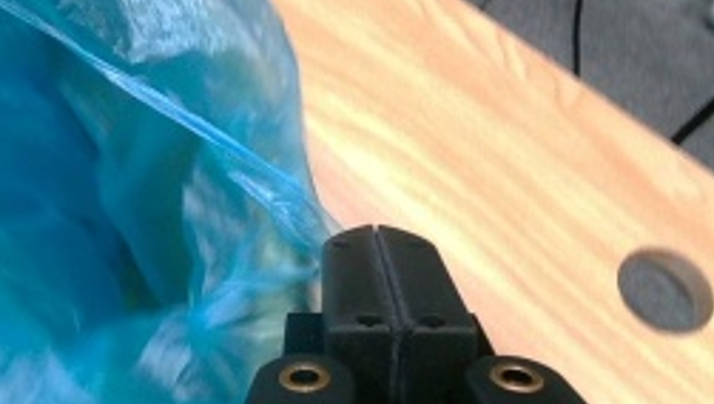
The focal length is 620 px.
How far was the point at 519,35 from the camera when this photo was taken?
130.8 cm

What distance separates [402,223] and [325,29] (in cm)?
14.9

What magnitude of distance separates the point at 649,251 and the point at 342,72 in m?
0.205

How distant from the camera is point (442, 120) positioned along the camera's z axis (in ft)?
1.242

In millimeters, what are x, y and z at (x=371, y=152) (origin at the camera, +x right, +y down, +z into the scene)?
(7, -28, 362)

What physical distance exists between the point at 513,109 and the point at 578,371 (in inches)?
6.41

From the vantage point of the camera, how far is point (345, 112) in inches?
14.80

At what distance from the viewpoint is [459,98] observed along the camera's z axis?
15.34 inches

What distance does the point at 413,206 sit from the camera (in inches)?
13.61

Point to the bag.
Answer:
[251,183]

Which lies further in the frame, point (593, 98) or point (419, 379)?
point (593, 98)

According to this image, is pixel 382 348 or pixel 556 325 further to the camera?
pixel 556 325

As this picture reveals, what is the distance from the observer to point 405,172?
357mm

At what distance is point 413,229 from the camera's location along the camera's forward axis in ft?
1.108

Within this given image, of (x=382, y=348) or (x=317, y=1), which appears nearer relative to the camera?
(x=382, y=348)

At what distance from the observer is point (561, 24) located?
1.333 metres

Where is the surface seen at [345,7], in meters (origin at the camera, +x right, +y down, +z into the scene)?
(-0.009, -0.129, 0.423)

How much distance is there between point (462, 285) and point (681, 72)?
116.3cm
